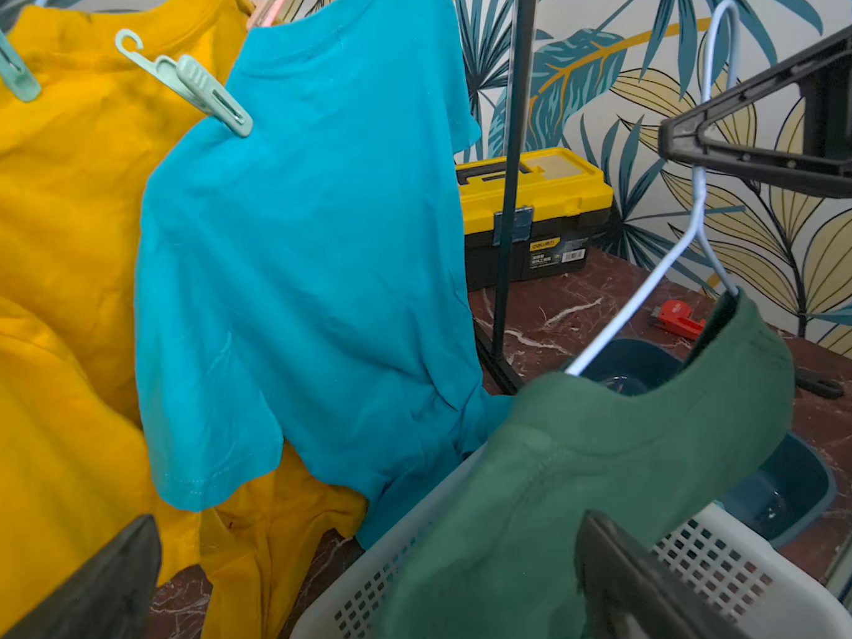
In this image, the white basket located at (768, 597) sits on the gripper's right.
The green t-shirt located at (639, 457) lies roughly 14 cm from the fingertips.
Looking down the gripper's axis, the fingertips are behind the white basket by 13 cm.
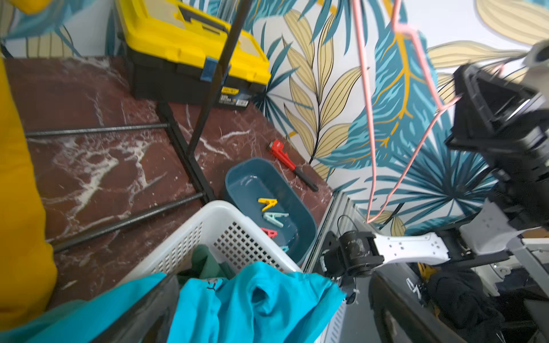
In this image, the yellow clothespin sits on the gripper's left.
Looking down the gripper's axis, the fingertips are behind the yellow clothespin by 36 cm.
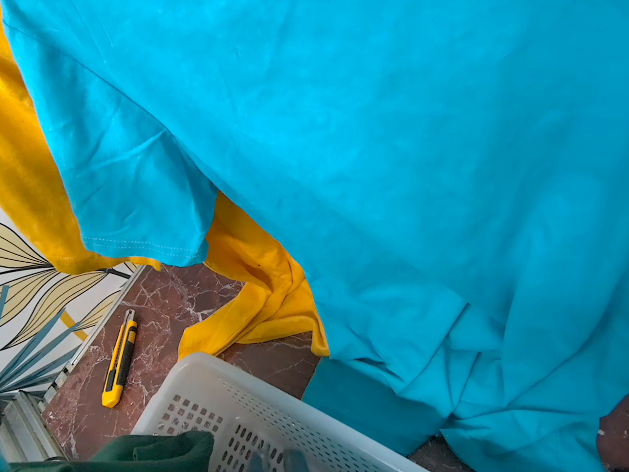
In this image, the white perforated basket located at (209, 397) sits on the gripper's left.
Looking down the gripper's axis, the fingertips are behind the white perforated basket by 24 cm.
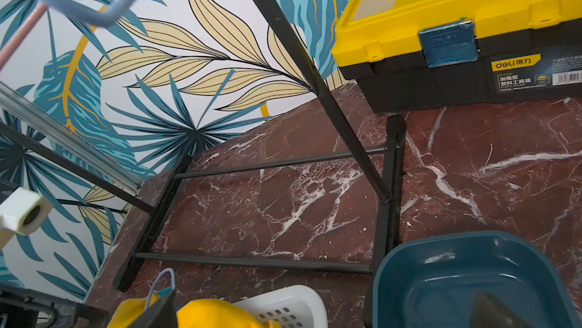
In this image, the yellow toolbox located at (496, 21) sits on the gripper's right.
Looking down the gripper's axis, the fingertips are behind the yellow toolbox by 31 cm.
